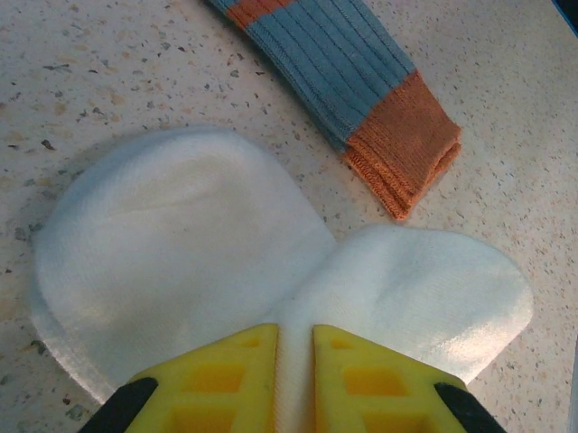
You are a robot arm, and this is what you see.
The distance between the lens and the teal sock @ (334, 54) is 155 mm.
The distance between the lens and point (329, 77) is 148 mm.
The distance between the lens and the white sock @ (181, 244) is 102 mm.
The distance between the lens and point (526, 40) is 333 mm.
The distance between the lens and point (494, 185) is 212 mm.
